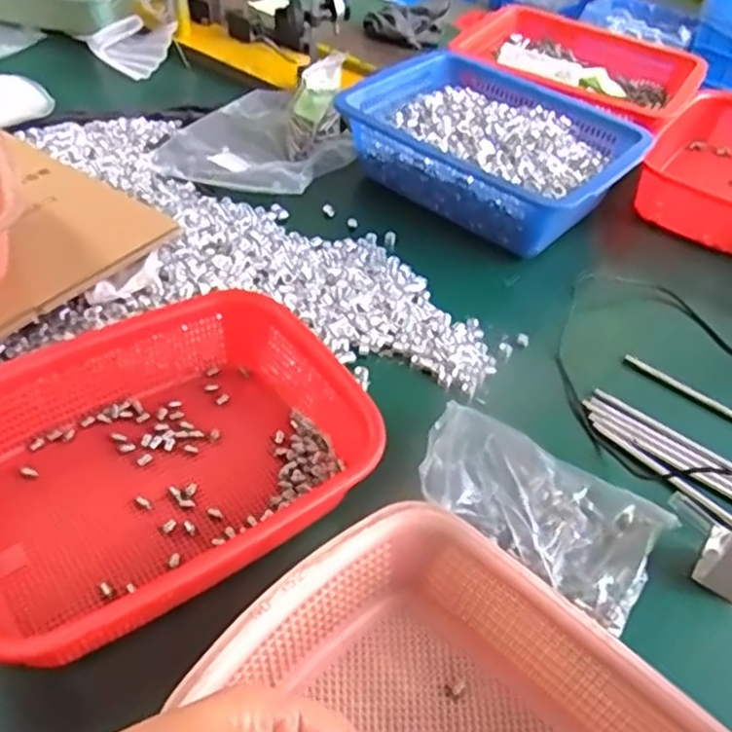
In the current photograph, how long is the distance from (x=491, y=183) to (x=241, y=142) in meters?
0.340

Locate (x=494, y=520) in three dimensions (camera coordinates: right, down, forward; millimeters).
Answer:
(93, 112, 513)

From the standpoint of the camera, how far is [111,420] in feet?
1.805

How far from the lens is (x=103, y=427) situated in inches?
21.46

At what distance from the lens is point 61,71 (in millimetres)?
1039

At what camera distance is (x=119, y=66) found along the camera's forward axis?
1013mm

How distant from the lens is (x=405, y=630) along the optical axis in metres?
0.456

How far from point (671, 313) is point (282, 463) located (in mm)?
440

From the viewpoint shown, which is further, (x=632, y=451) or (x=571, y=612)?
(x=632, y=451)

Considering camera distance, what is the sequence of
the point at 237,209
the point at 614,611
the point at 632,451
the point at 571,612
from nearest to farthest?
the point at 571,612, the point at 614,611, the point at 632,451, the point at 237,209

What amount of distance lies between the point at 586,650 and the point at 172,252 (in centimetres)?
50.0

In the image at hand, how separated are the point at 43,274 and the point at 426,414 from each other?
14.04 inches

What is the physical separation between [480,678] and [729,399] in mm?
370

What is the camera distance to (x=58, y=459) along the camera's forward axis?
0.520 meters

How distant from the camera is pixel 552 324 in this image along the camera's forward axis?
2.323 feet

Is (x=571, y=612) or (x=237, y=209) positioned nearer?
(x=571, y=612)

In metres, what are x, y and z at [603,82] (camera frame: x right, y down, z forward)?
(0.338, -0.403, 1.006)

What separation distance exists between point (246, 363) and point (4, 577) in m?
0.235

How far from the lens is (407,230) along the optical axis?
85.9 centimetres

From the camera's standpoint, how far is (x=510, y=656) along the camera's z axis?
0.439m

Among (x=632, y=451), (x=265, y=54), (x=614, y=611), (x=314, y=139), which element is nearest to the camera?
(x=614, y=611)

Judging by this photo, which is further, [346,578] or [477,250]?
[477,250]

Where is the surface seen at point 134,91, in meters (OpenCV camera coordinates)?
(-0.327, -0.388, 1.004)
